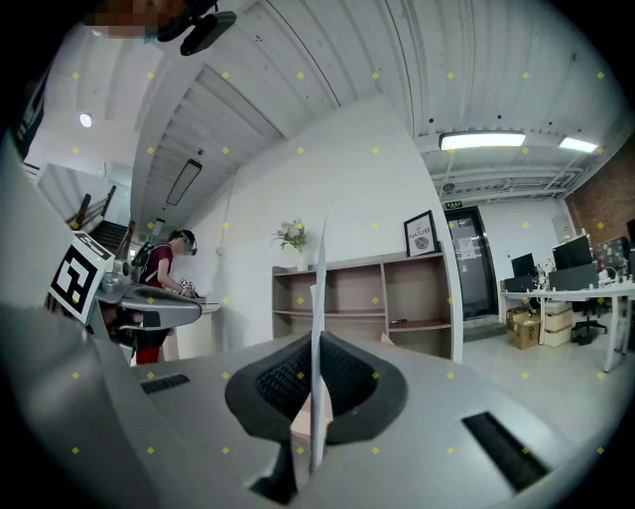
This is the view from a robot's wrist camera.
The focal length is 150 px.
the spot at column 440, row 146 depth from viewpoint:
46.3in
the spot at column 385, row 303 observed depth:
23.0in
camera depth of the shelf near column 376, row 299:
28.8in
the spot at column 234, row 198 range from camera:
66.8in
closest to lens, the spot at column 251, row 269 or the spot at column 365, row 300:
The spot at column 365, row 300
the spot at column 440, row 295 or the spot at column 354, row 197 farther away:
The spot at column 354, row 197
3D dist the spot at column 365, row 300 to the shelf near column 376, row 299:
2.3in
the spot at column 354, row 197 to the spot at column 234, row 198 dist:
61.9in
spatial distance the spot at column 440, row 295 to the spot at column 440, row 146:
68.0in
